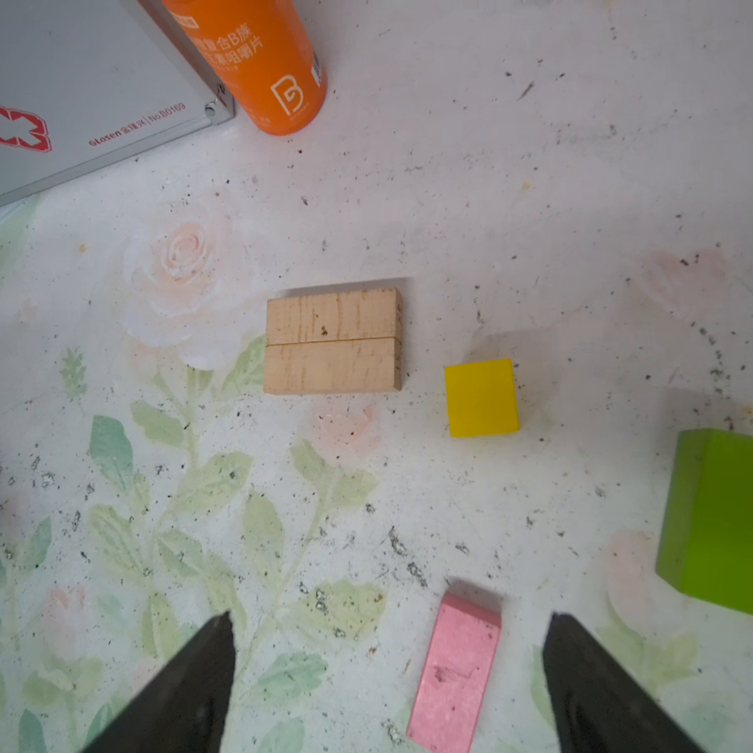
What's the z-distance of the tan plank at <353, 364> from the camera? 218 mm
Can you tell how far the pink plank at <466, 634> is from the camera? 191 mm
Width of the yellow cube at <483, 406> please. 29 mm
Hey, how wide's the tan plank at <353, 364>? 25 mm
